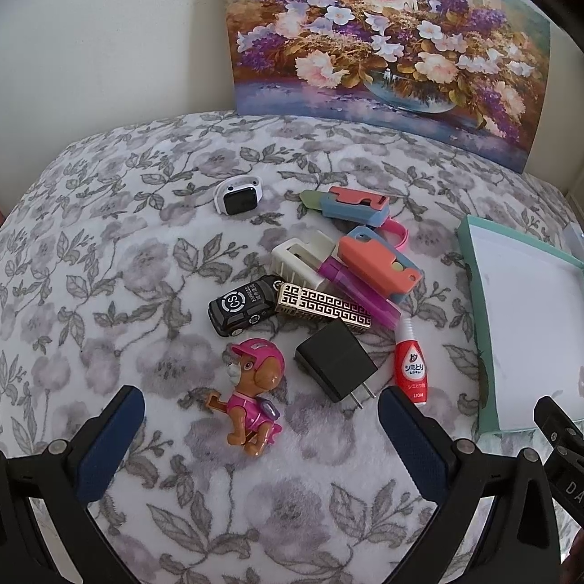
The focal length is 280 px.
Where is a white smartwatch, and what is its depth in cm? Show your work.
Location: (237, 197)
Edges: (213, 201), (262, 187)
Size in the image = √((262 − 213)² + (201 − 187)²) = 51 px
Real size ≈ 5.7 cm
Distance = focal length × real size ÷ size in the image = 280 × 5.7 ÷ 51 = 31.3 cm
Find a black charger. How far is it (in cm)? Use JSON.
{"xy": [335, 361], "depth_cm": 19.1}
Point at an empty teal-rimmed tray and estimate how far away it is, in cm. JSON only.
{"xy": [470, 265], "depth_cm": 22.5}
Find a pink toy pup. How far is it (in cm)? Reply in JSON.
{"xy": [254, 397], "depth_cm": 19.1}
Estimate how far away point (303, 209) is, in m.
0.296
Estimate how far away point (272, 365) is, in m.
0.183
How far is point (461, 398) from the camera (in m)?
0.187
